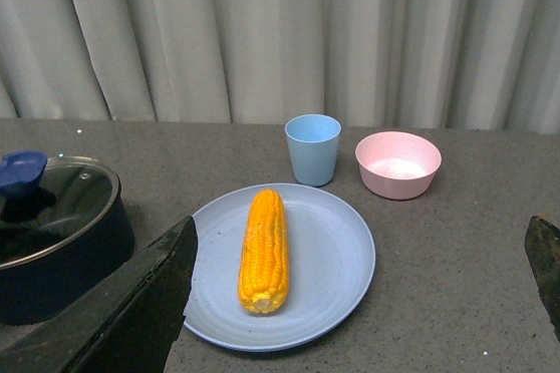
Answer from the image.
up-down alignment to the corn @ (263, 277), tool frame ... Down 0.23 metres.
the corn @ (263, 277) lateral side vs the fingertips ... Left.
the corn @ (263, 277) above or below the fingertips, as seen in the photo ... Below.
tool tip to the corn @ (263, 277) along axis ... 0.18 metres.
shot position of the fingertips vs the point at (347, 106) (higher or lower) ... Lower.
